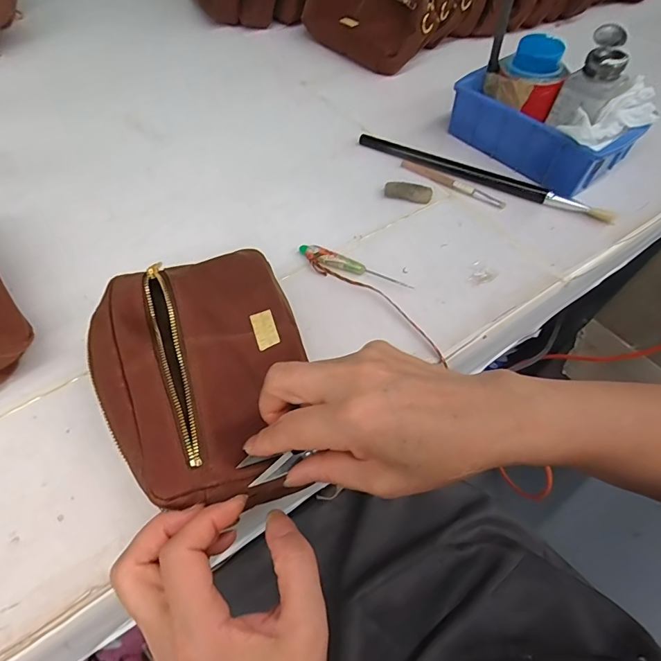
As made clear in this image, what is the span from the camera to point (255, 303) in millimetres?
305

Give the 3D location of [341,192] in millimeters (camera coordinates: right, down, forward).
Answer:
(13, -159, 491)

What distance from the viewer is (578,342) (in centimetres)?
90.5

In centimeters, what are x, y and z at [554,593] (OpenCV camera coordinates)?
(20.3, 23.9, 38.6)

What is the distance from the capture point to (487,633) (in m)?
0.362

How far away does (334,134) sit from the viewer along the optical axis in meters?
0.556

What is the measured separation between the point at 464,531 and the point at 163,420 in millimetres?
339

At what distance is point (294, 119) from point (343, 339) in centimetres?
35.8

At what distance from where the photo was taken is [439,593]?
0.396 m

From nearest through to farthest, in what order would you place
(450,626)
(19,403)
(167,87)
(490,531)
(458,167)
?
(19,403)
(450,626)
(490,531)
(458,167)
(167,87)

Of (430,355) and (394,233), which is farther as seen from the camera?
(394,233)

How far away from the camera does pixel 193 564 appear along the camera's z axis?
0.206 metres

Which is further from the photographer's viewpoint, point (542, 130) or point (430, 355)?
point (542, 130)

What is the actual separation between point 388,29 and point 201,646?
749 millimetres

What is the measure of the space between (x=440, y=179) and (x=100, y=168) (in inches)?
15.83

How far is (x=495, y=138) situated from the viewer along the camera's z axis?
51.6 cm

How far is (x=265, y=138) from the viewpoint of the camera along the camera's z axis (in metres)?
0.543

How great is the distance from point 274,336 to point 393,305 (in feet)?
0.434

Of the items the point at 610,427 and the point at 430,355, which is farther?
the point at 430,355

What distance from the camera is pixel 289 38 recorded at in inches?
28.52

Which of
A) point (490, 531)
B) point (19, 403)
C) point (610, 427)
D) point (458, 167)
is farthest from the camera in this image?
point (458, 167)

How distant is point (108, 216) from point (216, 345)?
274 millimetres

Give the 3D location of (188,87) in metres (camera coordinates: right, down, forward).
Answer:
(-0.217, -0.369, 0.647)
